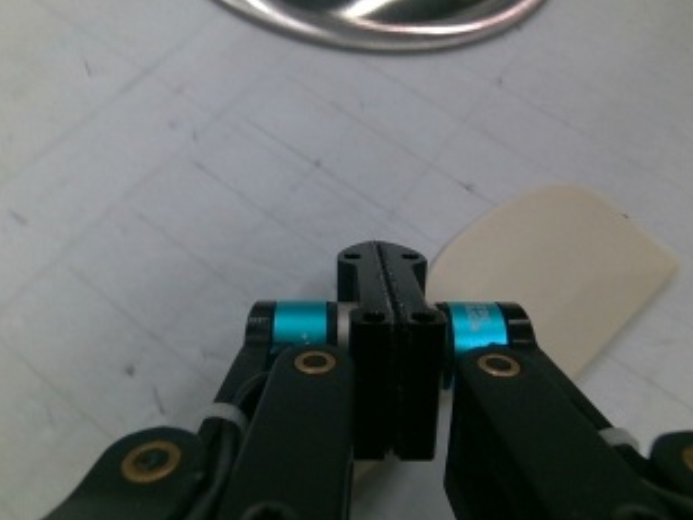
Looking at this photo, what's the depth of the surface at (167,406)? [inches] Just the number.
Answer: 3.9
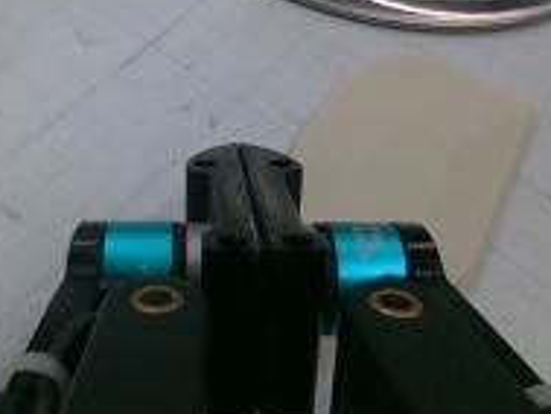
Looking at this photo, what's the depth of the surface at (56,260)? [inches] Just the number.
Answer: 4.5
